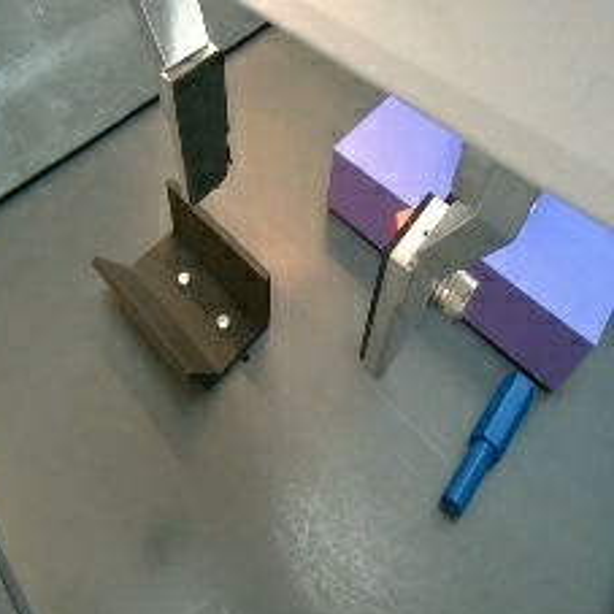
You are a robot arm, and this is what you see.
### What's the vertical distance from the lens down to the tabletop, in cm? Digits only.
28.7

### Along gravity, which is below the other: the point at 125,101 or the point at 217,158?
point at 125,101

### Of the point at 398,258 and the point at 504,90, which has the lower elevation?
point at 398,258

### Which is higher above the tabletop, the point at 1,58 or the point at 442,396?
point at 1,58

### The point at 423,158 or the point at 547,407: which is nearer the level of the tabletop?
point at 547,407

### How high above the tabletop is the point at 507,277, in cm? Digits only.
5.4

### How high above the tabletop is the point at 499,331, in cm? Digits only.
1.7

